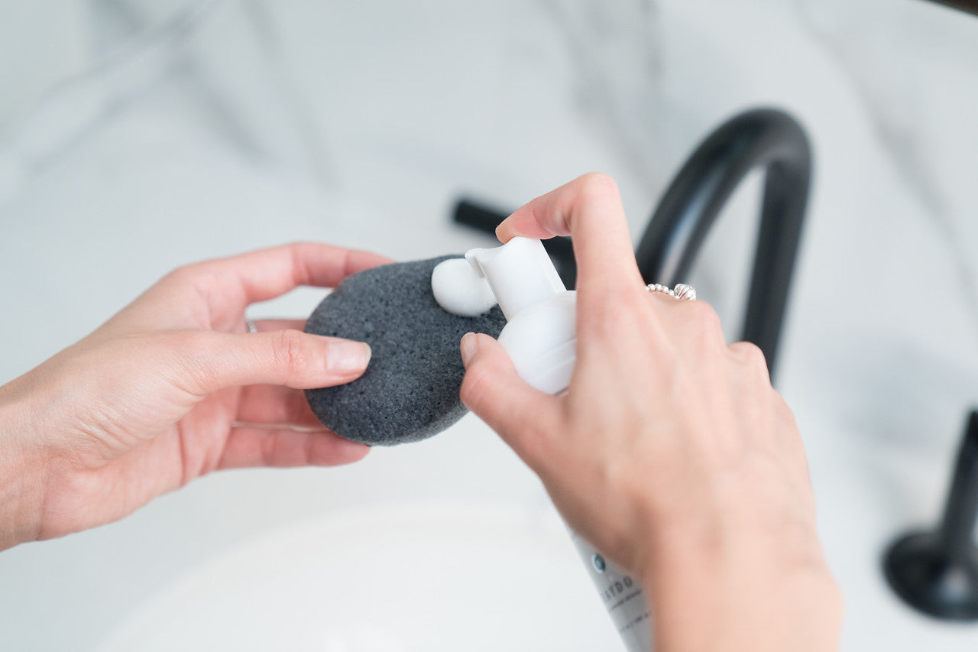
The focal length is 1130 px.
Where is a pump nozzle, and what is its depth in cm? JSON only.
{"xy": [517, 273], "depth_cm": 35.7}
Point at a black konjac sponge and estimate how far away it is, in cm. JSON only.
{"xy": [397, 355], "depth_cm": 41.3}
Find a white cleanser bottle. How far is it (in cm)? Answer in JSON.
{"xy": [551, 373], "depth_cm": 34.0}
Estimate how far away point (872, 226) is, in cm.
56.9
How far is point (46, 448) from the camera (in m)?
0.461
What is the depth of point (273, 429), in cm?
56.0
